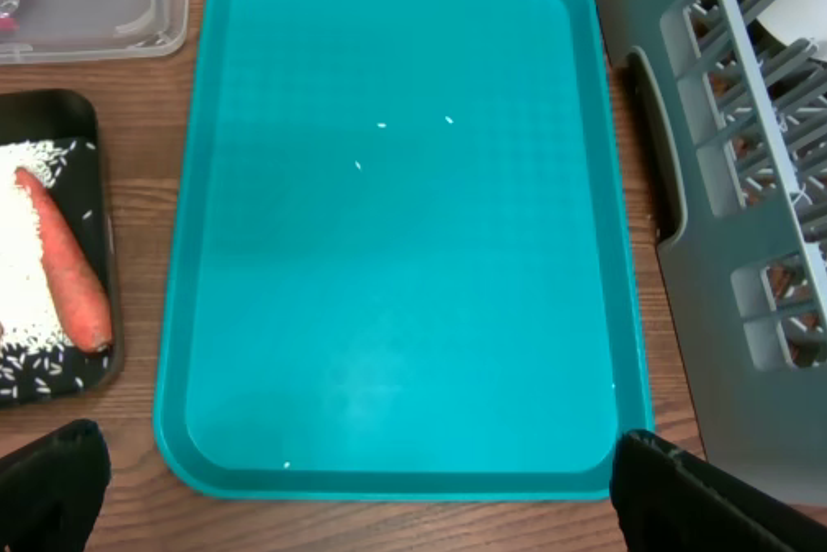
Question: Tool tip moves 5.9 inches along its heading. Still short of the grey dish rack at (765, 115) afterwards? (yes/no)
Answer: Yes.

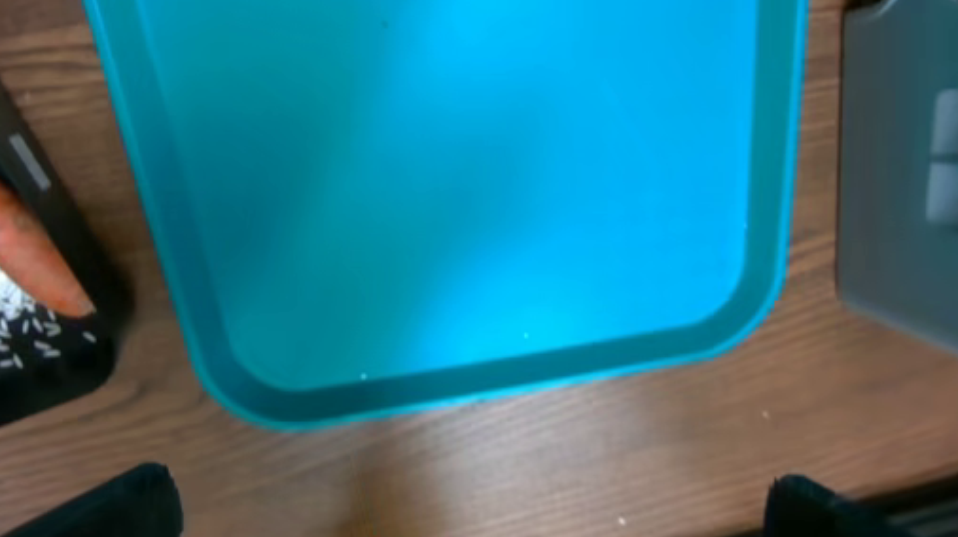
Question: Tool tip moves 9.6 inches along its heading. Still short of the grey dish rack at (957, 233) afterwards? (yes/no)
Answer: No.

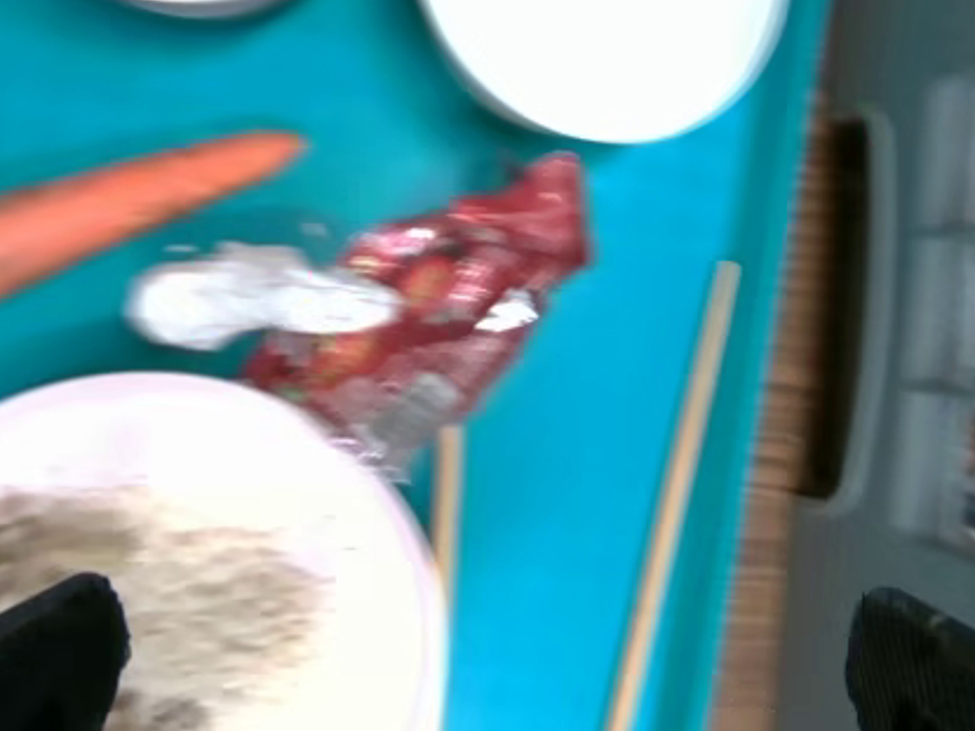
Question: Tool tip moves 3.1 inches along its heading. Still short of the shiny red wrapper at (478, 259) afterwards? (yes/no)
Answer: Yes.

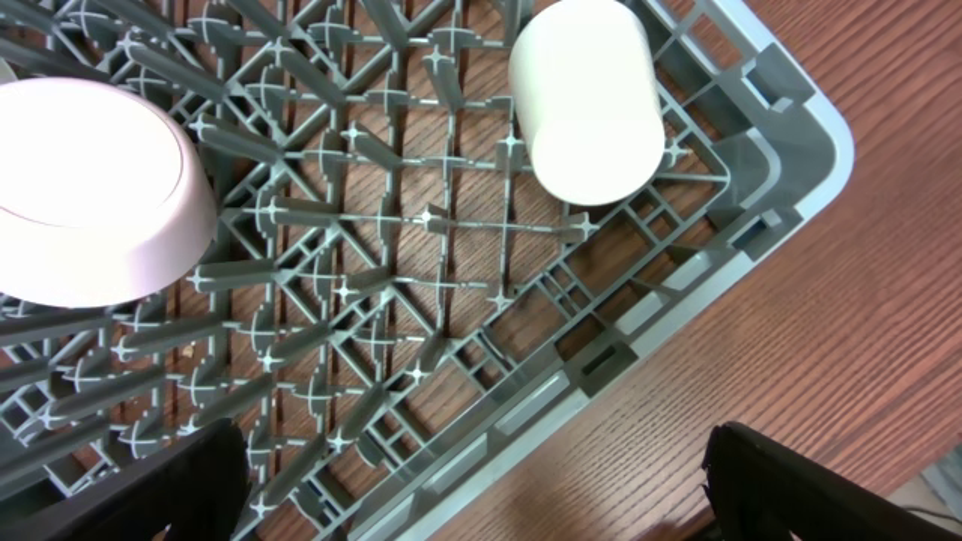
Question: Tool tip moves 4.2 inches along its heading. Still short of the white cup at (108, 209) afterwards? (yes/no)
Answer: Yes.

